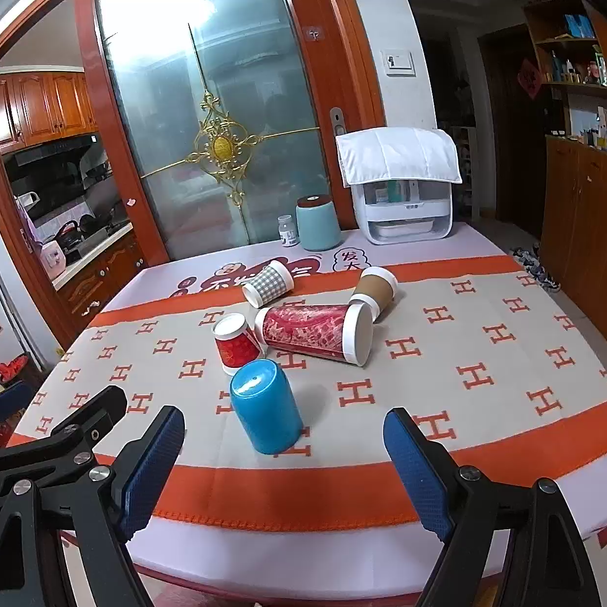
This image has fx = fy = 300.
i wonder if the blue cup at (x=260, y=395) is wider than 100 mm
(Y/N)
N
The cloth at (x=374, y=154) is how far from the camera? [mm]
The camera is 582 mm from the cloth at (x=374, y=154).
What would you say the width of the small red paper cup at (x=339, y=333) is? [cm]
Somewhere near 7.2 cm.
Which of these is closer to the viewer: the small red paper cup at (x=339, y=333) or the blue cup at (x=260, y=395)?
The blue cup, it seems.
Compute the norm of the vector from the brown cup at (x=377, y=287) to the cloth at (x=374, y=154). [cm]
They're about 35.5 cm apart.
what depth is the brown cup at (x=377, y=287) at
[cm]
Its depth is about 48.0 cm.
